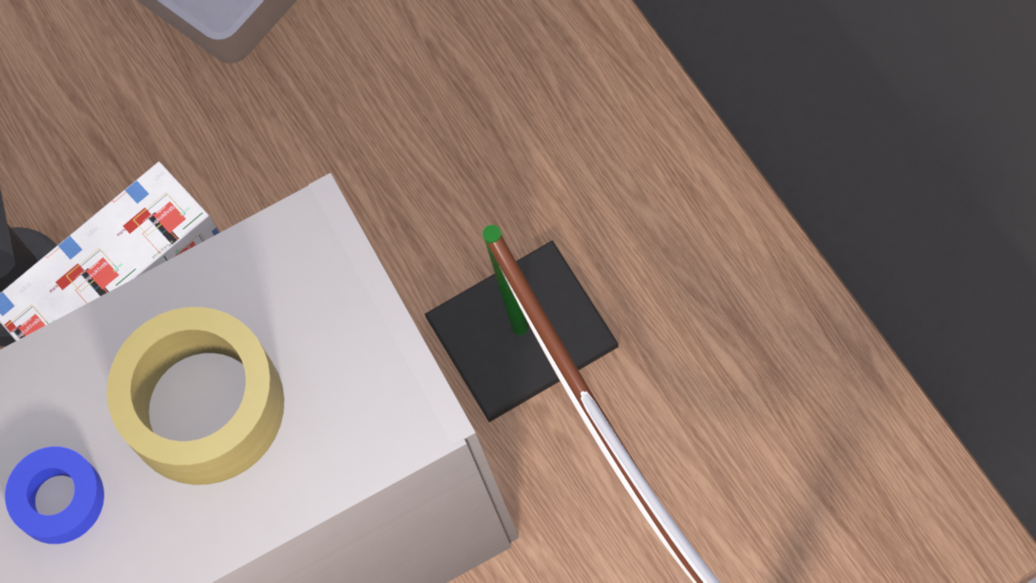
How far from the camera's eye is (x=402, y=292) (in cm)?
183.8

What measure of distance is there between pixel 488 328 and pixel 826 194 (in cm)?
76.6

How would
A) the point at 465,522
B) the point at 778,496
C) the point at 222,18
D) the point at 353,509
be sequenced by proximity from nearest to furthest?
1. the point at 353,509
2. the point at 465,522
3. the point at 778,496
4. the point at 222,18

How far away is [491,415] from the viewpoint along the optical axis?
178.0 cm

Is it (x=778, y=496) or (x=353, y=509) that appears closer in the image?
(x=353, y=509)

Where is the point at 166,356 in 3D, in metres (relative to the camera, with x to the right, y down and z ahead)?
(-0.233, 0.043, 1.516)

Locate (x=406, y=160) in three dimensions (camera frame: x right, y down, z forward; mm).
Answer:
(-92, -107, 1878)

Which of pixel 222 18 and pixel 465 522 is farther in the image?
pixel 222 18

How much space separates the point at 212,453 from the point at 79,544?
0.387 ft

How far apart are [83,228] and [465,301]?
320mm

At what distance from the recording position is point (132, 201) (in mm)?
1659

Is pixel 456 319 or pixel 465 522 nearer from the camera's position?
pixel 465 522

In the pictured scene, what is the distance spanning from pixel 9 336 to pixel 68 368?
0.303 m

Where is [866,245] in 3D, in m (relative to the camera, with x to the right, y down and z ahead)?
(0.372, -0.049, 2.440)

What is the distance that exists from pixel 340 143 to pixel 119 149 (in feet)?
0.614

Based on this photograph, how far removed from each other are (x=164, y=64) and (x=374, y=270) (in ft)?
1.553

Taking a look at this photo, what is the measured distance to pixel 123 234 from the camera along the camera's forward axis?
65.00 inches

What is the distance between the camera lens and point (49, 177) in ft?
6.253

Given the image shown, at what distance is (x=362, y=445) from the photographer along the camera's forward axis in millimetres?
1501

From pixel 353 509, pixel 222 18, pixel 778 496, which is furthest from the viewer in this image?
pixel 222 18

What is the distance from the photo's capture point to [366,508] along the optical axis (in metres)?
1.506

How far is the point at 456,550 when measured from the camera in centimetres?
169.2

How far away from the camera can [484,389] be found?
1.787 meters
